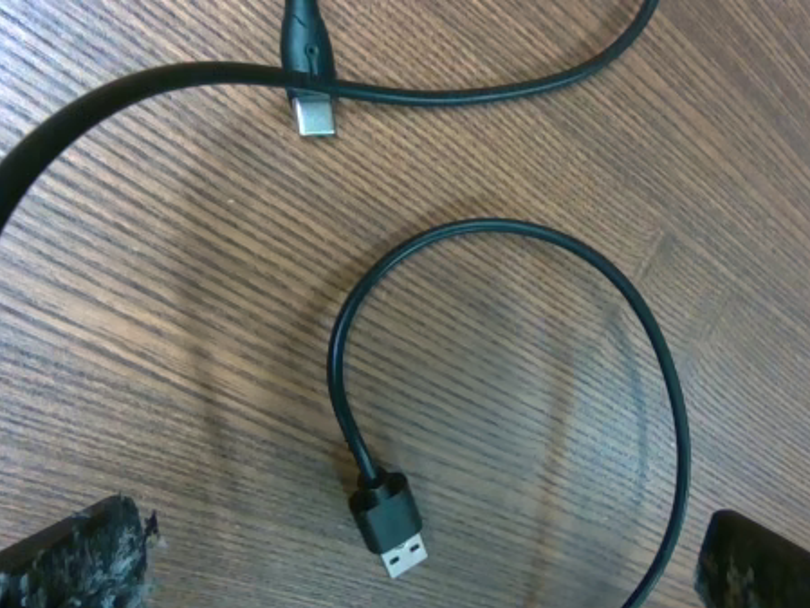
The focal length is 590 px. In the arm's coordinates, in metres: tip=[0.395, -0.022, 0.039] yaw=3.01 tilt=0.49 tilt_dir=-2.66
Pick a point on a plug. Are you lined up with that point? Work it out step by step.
Plug: pixel (383, 506)
Where the gripper would land: (345, 434)
Error right in the picture ≈ 0.007 m
Error up in the picture ≈ -0.018 m
Picture right, in the arm's axes = (cos(yaw), sin(yaw)) = (cos(3.01), sin(3.01)) = (-0.991, 0.131)
Picture up, in the arm's axes = (-sin(yaw), cos(yaw)) = (-0.131, -0.991)
Move = error right * picture right + error up * picture up = 0.007 * (-0.991, 0.131) + (-0.018) * (-0.131, -0.991) = (-0.005, 0.019) m
Target = tip + move = (0.395, -0.022) + (-0.005, 0.019) = (0.390, -0.003) m
Distance to move = sqrt((-0.005)^2 + 0.019^2) = 0.01965 m
Lined up (within 0.02 m)? 0.01965 < 0.02, so yes
